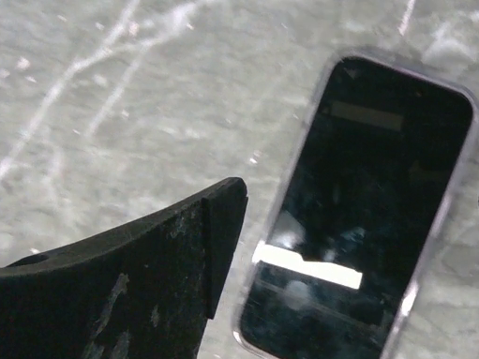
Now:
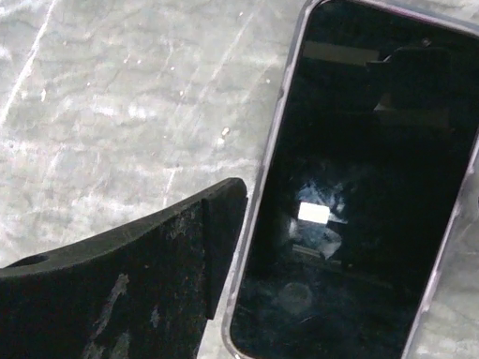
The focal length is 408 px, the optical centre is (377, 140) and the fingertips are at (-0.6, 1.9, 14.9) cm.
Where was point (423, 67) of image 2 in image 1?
[415, 113]
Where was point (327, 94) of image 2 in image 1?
[340, 128]
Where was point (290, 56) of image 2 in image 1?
[313, 98]
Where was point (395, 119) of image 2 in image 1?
[390, 150]
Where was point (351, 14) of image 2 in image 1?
[364, 70]
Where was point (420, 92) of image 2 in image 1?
[411, 131]
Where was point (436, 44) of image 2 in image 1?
[426, 97]
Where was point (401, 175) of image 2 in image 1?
[392, 196]
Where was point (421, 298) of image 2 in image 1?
[400, 303]
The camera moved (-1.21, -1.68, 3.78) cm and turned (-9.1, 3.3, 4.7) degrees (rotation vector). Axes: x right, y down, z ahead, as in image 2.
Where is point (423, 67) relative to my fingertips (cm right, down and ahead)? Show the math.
Same point in image 1: (415, 113)
Lens distortion: small
Corrected for the turn = (415, 113) rotated by (9.1, -3.3, -4.7) degrees = (387, 45)
Parallax in x = 387 − 423 = -36 px
Pixels from centre = 387 − 377 = 10 px
Depth = (focal length × move right − pixels from centre × move ahead) ÷ parallax = (408 × (-1.21) − 10 × 3.78) ÷ (-36) = (-493.68 − 37.8) ÷ (-36) = -531.48 ÷ (-36) = 14.8 cm
Right of the camera = (x − centre x) × depth ÷ focal length = (423 − 377) × 14.8 ÷ 408 = 1.7 cm
Down from the camera = (y − centre y) × depth ÷ focal length = (67 − 140) × 14.8 ÷ 408 = -2.6 cm
Offset = (right, down, depth) − fingertips = (1.7, -2.6, 14.8) − (-0.6, 1.9, 14.9) = (2.3, -4.5, -0.1) cm
Would closing now pinch that exact spot? no
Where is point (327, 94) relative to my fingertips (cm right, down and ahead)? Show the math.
Same point in image 1: (340, 128)
Lens distortion: small
Corrected for the turn = (340, 128) rotated by (9.1, -3.3, -4.7) degrees = (312, 66)
Parallax in y = 66 − 94 = -28 px
Pixels from centre = 66 − 140 = -74 px
Depth = (focal length × move down − pixels from centre × move ahead) ÷ parallax = (408 × (-1.68) − (-74) × 3.78) ÷ (-28) = (-685.44 − (-279.72)) ÷ (-28) = -405.72 ÷ (-28) = 14.5 cm
Right of the camera = (x − centre x) × depth ÷ focal length = (327 − 377) × 14.5 ÷ 408 = -1.8 cm
Down from the camera = (y − centre y) × depth ÷ focal length = (94 − 140) × 14.5 ÷ 408 = -1.6 cm
Offset = (right, down, depth) − fingertips = (-1.8, -1.6, 14.5) − (-0.6, 1.9, 14.9) = (-1.2, -3.5, -0.4) cm
Would closing now pinch that exact spot? no
